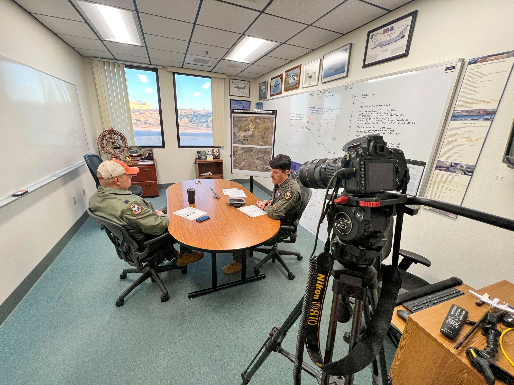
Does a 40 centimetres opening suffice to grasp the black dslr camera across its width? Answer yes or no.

Yes.

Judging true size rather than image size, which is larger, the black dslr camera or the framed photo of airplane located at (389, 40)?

The framed photo of airplane.

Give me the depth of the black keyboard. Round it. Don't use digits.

One hundred three centimetres.

